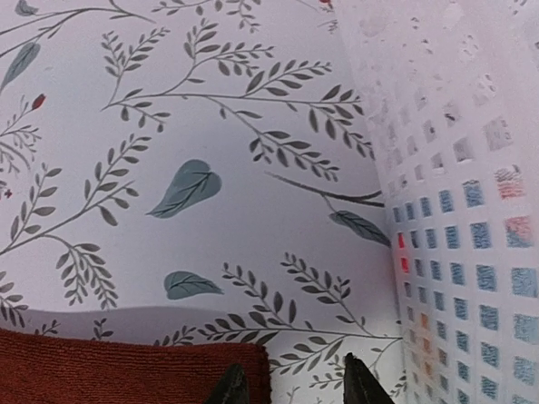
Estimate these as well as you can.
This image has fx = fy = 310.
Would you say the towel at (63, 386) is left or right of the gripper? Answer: From what I can see, left.
